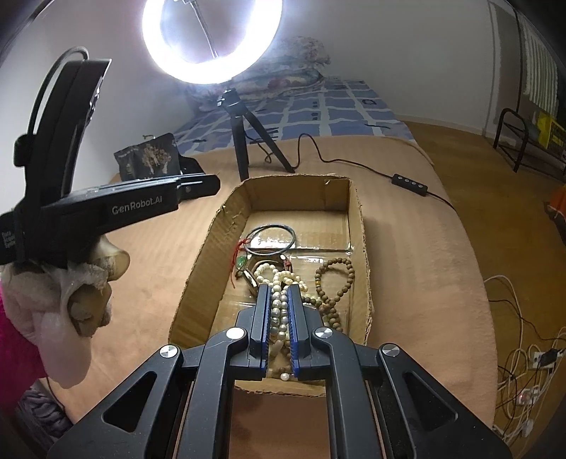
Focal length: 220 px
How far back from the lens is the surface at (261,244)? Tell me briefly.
Around 303mm.
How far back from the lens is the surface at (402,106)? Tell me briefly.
Around 1201mm.
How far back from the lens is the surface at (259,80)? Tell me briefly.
Around 890mm.
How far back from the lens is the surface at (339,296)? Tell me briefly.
Around 222mm.
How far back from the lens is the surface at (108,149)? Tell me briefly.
Around 590mm.
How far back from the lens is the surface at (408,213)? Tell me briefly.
Around 300mm.
